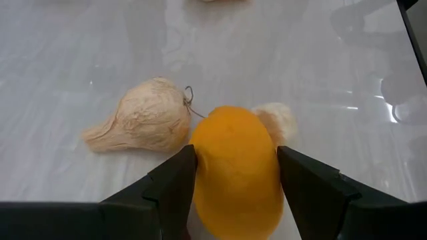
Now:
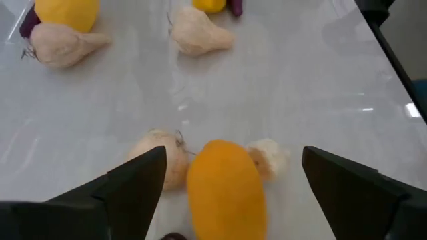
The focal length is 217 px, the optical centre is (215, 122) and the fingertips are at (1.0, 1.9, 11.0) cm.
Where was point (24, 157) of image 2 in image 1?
out of view
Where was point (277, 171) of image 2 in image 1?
[288, 138]
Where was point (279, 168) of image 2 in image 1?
[291, 135]
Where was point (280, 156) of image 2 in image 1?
[292, 121]
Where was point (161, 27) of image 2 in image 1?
out of view
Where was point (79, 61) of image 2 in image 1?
out of view
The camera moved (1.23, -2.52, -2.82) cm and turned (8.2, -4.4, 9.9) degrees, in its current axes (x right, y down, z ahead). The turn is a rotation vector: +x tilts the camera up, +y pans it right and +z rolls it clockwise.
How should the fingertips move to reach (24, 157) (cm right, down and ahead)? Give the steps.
Same point in image 1: out of view, so can't triangulate
Estimated depth ≈ 17.8 cm
Right of the camera ≈ -15.9 cm
Down from the camera ≈ 2.9 cm
From the fingertips = (right, down, depth) - fingertips = (-15.9, 2.9, 17.8) - (1.0, 1.9, 11.0) = (-16.9, 1.0, 6.8) cm
Between the fingers? no
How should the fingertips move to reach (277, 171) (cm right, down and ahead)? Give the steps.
Same point in image 1: (288, 138)
Lens distortion: small
With the camera's turn undone = (288, 138) rotated by (-8.2, 4.4, -9.9) degrees = (313, 156)
Parallax in x = 313 - 277 = 36 px
Pixels from centre = 313 - 215 = 98 px
Depth = (focal length × move right - pixels from centre × move ahead) / parallax = (217 × 1.23 - 98 × (-2.82)) / 36 = (266.91 - (-276.36)) / 36 = 543.27 / 36 = 15.1 cm
Right of the camera = (x - centre x) × depth / focal length = (277 - 215) × 15.1 / 217 = 4.3 cm
Down from the camera = (y - centre y) × depth / focal length = (171 - 122) × 15.1 / 217 = 3.4 cm
From the fingertips = (right, down, depth) - fingertips = (4.3, 3.4, 15.1) - (1.0, 1.9, 11.0) = (3.3, 1.5, 4.1) cm
Between the fingers? no
